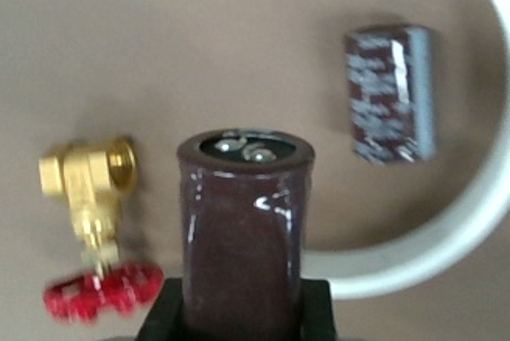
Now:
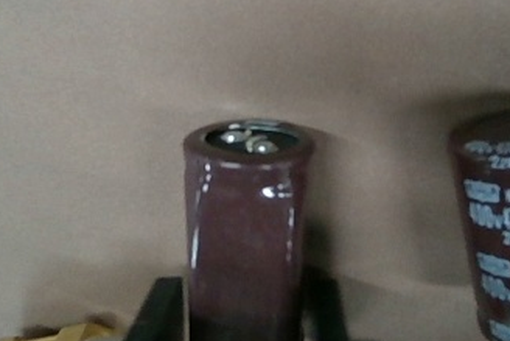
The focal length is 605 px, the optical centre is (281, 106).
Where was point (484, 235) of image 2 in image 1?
[353, 87]
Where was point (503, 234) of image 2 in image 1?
[362, 86]
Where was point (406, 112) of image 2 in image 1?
[327, 20]
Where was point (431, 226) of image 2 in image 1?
[336, 94]
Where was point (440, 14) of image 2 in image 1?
out of view
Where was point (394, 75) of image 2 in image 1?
out of view
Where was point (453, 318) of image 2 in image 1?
[345, 155]
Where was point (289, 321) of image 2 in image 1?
moved
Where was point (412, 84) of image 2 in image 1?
[333, 3]
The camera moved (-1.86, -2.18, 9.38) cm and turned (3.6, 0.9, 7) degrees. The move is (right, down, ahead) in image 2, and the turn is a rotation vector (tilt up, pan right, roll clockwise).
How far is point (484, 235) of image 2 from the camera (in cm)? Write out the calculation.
In image 1: (353, 87)
Lens distortion: small
Corrected for the turn = (353, 87) rotated by (-3.6, -0.9, -7) degrees = (343, 117)
Shift in x = 343 - 484 = -141 px
Pixels from centre = 343 - 281 = 62 px
Depth = (focal length × move right - pixels from centre × move ahead) / shift = (605 × (-1.86) - 62 × 9.38) / (-141) = (-1125.3 - 581.56) / (-141) = -1706.86 / (-141) = 12.1 cm
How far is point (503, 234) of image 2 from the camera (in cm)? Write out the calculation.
In image 1: (362, 86)
Lens distortion: small
Corrected for the turn = (362, 86) rotated by (-3.6, -0.9, -7) degrees = (352, 115)
Shift in x = 352 - 503 = -151 px
Pixels from centre = 352 - 281 = 71 px
Depth = (focal length × move right - pixels from centre × move ahead) / shift = (605 × (-1.86) - 71 × 9.38) / (-151) = (-1125.3 - 665.98) / (-151) = -1791.28 / (-151) = 11.9 cm
